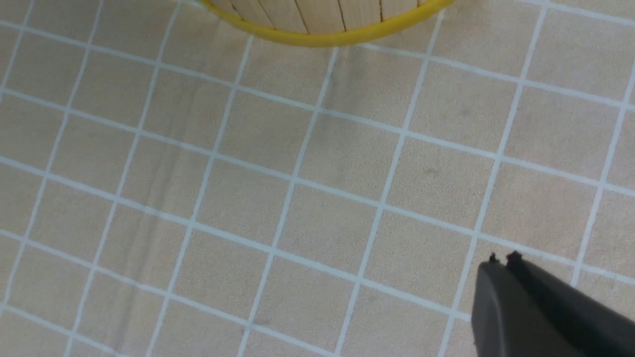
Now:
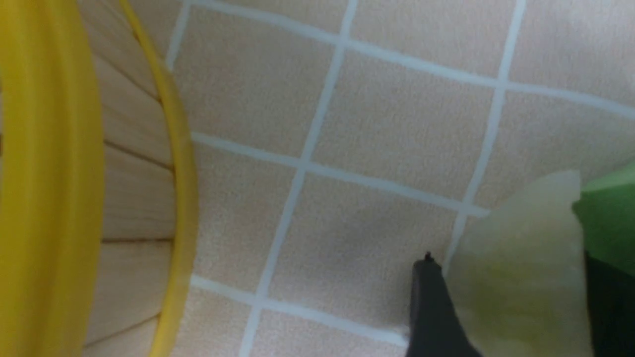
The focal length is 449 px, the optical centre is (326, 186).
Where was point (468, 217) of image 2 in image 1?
out of view
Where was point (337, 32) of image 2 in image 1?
out of view
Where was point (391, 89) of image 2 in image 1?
out of view
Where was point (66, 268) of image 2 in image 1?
out of view
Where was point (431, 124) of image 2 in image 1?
out of view
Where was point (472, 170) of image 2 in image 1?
out of view
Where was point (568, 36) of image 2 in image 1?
out of view
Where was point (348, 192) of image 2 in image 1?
out of view
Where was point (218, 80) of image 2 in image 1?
out of view
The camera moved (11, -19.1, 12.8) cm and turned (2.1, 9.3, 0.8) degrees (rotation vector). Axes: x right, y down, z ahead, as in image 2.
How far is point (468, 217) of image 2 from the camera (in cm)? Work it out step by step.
In image 1: out of view, so can't triangulate
Depth by eye ≈ 13.3 cm
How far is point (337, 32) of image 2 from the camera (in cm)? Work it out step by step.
In image 1: out of view, so can't triangulate
Depth by eye ≈ 14.0 cm
